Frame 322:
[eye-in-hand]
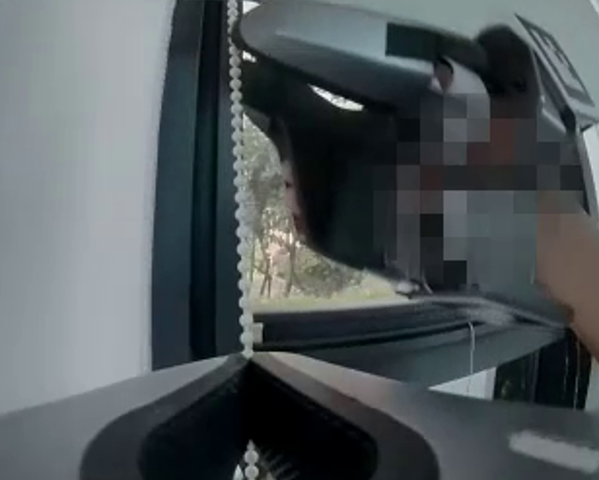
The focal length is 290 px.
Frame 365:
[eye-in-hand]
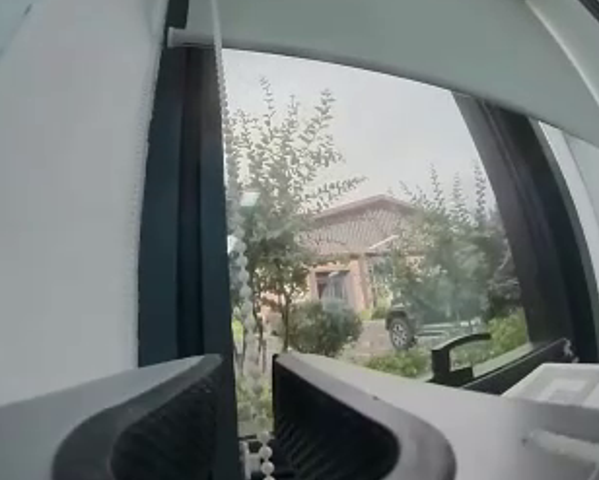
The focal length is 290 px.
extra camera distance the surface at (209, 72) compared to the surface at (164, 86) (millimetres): 71
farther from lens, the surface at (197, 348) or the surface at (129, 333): surface at (197, 348)
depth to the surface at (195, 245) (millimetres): 295
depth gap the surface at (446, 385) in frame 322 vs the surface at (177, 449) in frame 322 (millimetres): 335
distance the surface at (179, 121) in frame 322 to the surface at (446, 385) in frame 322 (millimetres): 483
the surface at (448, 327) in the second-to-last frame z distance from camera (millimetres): 395
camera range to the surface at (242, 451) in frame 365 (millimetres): 257
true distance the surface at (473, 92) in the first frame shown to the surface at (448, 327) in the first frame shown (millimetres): 371
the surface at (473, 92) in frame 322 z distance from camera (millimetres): 98
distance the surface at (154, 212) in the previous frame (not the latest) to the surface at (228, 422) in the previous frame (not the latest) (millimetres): 199
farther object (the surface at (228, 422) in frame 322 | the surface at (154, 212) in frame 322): surface at (154, 212) in frame 322
